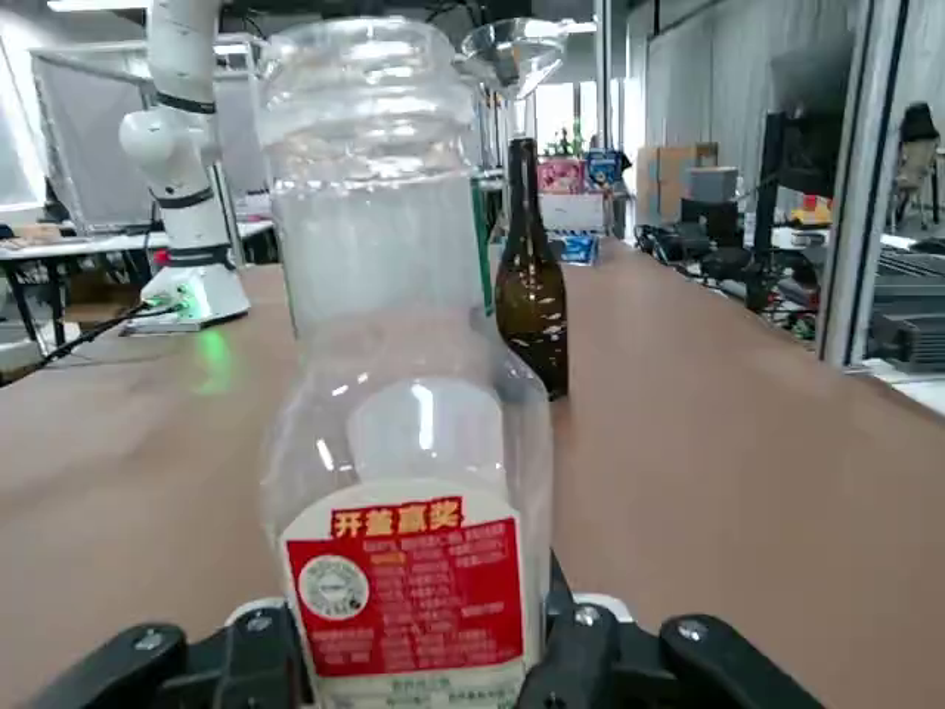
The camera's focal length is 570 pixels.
Someone ordered these by distance from the lens, farthest first: the funnel at column 517, row 52, then the red-and-white label at column 411, row 590. Is that correct or wrong?
correct
If the funnel at column 517, row 52 and the red-and-white label at column 411, row 590 were towed in a line straight toward the camera, would the red-and-white label at column 411, row 590 be in front?
yes
Which of the red-and-white label at column 411, row 590 or the funnel at column 517, row 52 sits with a smaller gap to the image's lower border?
the red-and-white label
